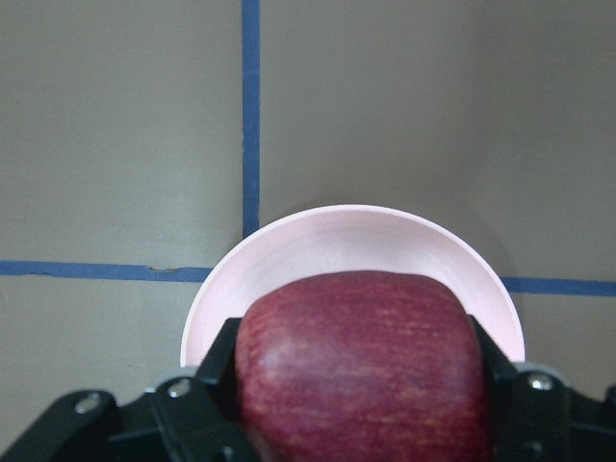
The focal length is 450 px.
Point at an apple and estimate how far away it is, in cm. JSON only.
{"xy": [358, 363], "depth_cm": 10.6}
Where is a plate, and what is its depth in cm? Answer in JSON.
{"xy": [332, 238], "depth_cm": 25.7}
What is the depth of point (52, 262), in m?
0.276
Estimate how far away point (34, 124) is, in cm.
25.9
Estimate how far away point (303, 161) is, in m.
0.260
